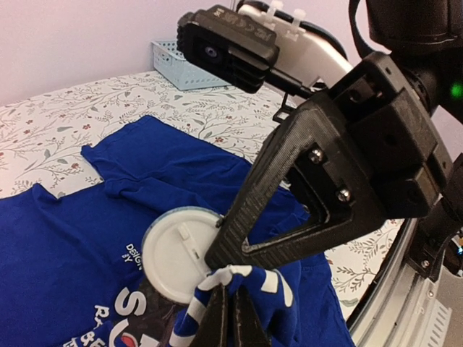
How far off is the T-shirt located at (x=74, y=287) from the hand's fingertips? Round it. 7 inches
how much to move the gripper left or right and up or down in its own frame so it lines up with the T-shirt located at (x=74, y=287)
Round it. left: 6 inches / down: 4 inches
